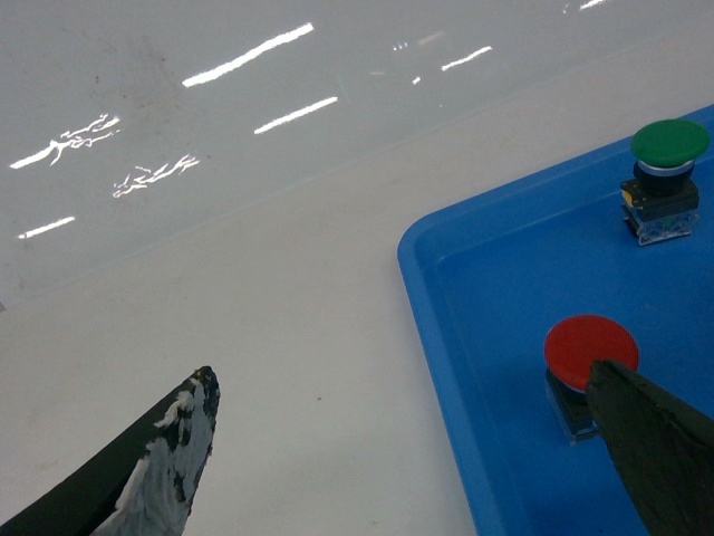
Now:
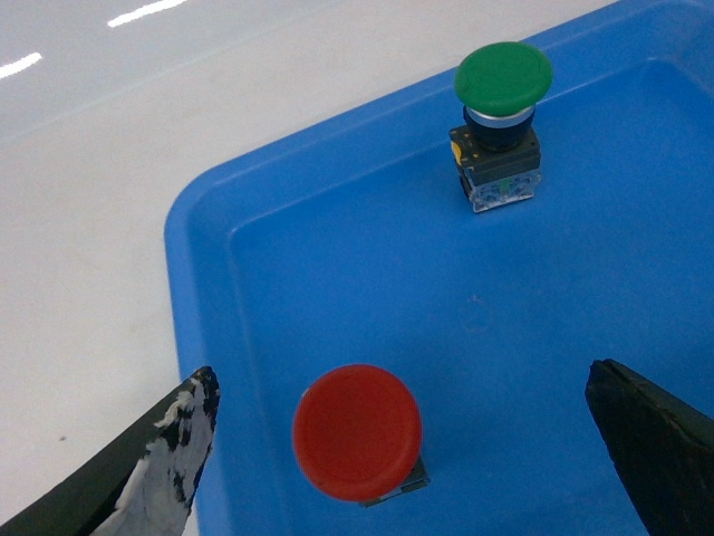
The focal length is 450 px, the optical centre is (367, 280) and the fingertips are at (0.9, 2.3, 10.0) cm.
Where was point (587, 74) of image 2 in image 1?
out of view
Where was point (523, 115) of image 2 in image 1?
[686, 167]
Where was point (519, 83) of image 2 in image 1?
[683, 144]
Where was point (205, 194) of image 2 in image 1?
[424, 232]
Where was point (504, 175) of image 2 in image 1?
[668, 214]
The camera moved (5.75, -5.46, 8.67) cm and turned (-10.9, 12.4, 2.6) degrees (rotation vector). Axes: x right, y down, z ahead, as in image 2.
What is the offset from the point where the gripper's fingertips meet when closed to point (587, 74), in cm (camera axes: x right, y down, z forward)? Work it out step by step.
In image 1: out of view, so can't triangulate
Estimated depth ≈ 25.7 cm
Right of the camera ≈ 12.7 cm
Down from the camera ≈ -12.0 cm
Offset = (right, down, depth) - fingertips = (12.7, -12.0, 25.7) - (0.9, 2.3, 10.0) = (11.8, -14.3, 15.7) cm
Between the fingers? no
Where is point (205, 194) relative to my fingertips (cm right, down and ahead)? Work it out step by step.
In image 1: (424, 232)
Lens distortion: small
Corrected for the turn = (424, 232) rotated by (10.9, -12.4, -2.6) degrees = (322, 142)
Disparity in x = 322 - 205 = 117 px
Pixels from centre = 322 - 367 = -45 px
Depth = (focal length * move right - pixels from centre * move ahead) / disparity = (450 * 5.75 - (-45) * 8.67) / 117 = (2587.5 - (-390.15)) / 117 = 2977.65 / 117 = 25.4 cm
Right of the camera = (x - centre x) * depth / focal length = (205 - 367) * 25.4 / 450 = -9.1 cm
Down from the camera = (y - centre y) * depth / focal length = (194 - 280) * 25.4 / 450 = -4.9 cm
Offset = (right, down, depth) - fingertips = (-9.1, -4.9, 25.4) - (0.9, 2.3, 10.0) = (-10.0, -7.2, 15.4) cm
Between the fingers? no
